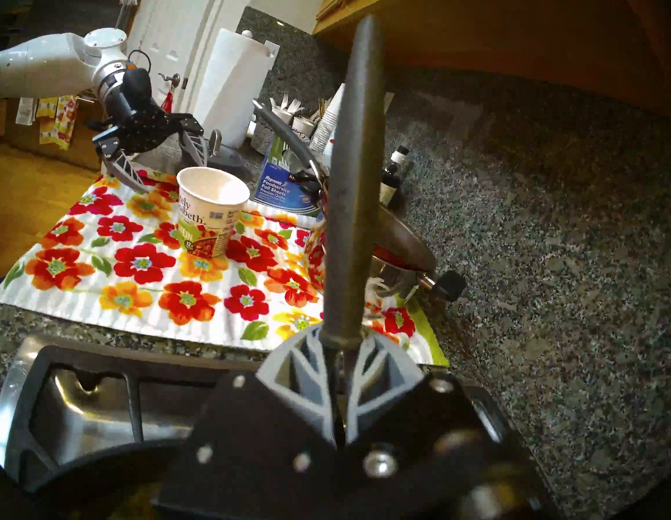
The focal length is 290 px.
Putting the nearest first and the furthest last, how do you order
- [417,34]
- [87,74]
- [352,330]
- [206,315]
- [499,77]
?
1. [352,330]
2. [206,315]
3. [87,74]
4. [499,77]
5. [417,34]

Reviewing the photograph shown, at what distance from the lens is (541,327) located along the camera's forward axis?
0.368 metres

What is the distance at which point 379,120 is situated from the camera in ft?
0.275

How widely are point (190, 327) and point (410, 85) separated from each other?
3.049 feet

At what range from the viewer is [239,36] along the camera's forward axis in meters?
0.608

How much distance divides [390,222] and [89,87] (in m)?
0.547

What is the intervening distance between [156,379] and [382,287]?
273mm

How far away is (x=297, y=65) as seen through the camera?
1.201 meters

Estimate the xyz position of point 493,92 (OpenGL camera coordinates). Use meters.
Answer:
(0.333, 0.351, -0.530)

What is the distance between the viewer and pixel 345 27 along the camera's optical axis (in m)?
0.787

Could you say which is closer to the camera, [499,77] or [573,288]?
[573,288]

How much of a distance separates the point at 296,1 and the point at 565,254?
142.4 centimetres

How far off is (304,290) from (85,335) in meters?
0.257

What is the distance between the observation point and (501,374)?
0.405m

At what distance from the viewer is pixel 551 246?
1.241ft

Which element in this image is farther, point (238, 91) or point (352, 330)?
point (238, 91)

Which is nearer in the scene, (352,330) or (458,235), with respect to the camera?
(352,330)

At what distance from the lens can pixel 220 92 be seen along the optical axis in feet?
2.078

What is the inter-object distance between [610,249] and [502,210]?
0.192 meters

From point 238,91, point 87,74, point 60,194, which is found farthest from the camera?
point 60,194

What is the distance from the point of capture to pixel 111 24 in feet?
4.499

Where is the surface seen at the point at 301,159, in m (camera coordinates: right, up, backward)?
(-0.054, 0.160, -0.441)

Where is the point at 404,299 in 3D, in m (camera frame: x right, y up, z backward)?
(0.102, -0.059, -0.414)
